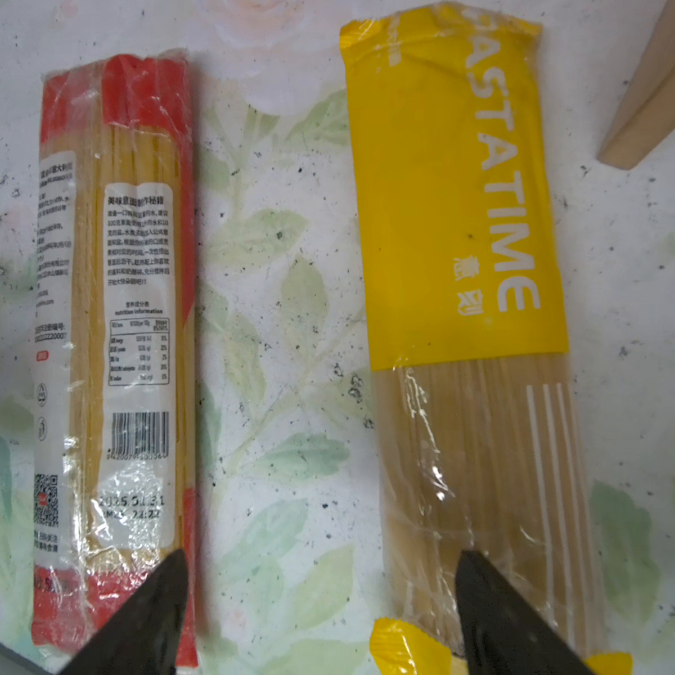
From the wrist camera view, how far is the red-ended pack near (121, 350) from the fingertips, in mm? 140 mm.
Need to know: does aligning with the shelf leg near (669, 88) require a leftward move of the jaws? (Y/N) N.
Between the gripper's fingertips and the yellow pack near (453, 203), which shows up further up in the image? The yellow pack near (453, 203).
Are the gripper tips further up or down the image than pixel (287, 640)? Up.
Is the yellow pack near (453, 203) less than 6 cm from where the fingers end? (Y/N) N.
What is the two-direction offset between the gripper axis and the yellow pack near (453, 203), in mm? Right: 54 mm; up: 71 mm.
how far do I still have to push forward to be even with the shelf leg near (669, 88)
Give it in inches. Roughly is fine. 3 in.
